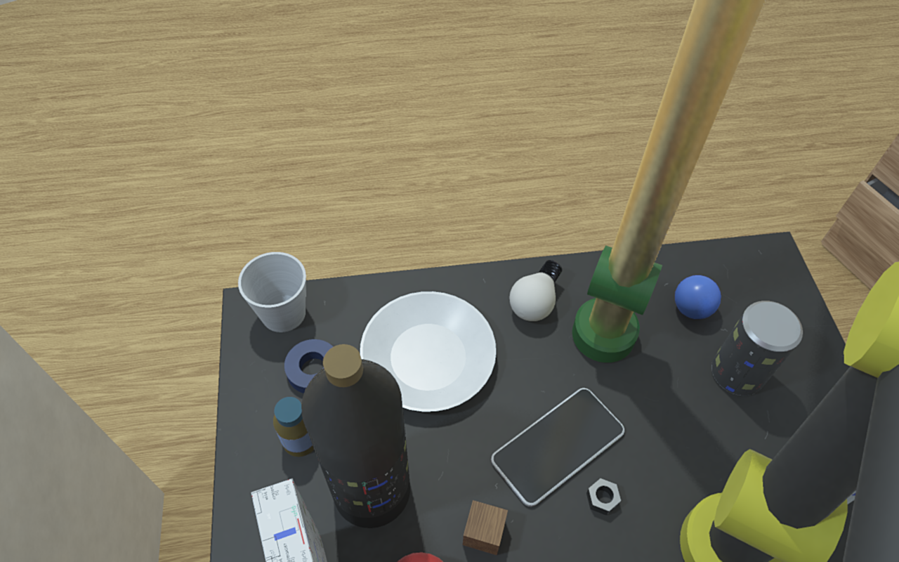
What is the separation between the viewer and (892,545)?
423mm

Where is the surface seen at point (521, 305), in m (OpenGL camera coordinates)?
(0.091, -0.031, -0.921)

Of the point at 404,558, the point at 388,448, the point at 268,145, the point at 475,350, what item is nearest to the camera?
the point at 388,448

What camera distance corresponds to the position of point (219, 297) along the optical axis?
6.207ft

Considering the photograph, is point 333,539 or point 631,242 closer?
point 631,242

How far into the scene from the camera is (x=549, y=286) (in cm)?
92.8

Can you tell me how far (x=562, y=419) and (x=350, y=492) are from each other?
0.288 meters

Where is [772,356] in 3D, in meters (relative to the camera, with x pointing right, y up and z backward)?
(0.361, -0.084, -0.814)

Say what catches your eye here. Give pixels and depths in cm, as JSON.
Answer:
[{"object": "nut", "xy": [607, 489], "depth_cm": 82.5}, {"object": "plate", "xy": [431, 348], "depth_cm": 92.9}]

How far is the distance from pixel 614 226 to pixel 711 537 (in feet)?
4.448

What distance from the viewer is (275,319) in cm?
90.7

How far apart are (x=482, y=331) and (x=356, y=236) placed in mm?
1138

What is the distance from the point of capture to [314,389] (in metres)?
0.615

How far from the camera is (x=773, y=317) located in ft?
2.704

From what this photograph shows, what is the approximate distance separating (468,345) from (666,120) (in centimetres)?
41.2

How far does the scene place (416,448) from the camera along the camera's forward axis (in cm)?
85.9

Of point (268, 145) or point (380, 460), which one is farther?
point (268, 145)

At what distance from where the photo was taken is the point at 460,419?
88.1 cm
